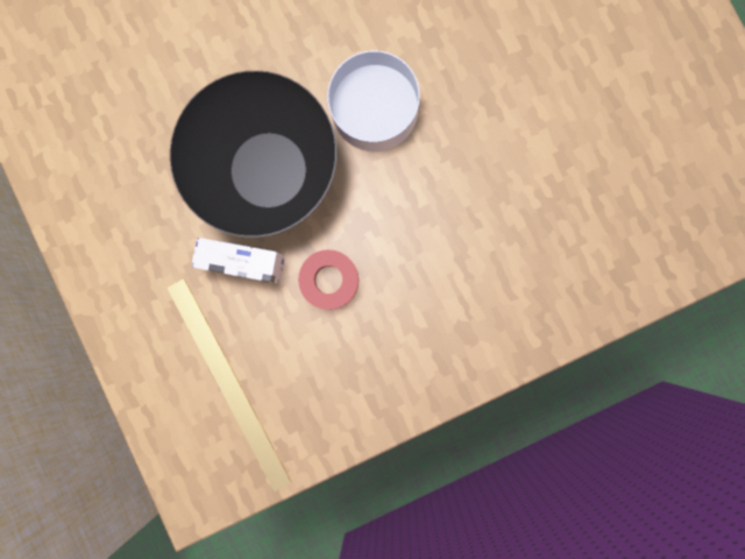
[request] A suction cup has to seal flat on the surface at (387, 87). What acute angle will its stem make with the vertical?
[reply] 0 degrees
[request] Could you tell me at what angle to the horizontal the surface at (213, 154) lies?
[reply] 54 degrees
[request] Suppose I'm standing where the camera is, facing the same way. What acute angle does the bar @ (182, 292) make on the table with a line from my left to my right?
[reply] 61 degrees
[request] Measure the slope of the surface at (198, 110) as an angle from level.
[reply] 72 degrees
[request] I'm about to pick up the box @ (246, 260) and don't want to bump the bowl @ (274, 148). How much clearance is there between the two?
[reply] 1.6 centimetres
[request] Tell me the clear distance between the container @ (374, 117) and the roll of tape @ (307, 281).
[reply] 12.2 centimetres
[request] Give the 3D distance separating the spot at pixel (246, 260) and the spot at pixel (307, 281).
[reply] 7.4 centimetres
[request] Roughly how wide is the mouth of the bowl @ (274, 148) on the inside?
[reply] 17.1 centimetres
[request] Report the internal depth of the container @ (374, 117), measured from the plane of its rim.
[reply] 3.8 centimetres
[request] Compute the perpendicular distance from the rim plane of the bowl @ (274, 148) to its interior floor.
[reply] 8.0 centimetres
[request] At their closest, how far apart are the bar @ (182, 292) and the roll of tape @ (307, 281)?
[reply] 11.5 centimetres
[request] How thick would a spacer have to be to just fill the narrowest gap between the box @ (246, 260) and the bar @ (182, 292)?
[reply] 2.7 centimetres
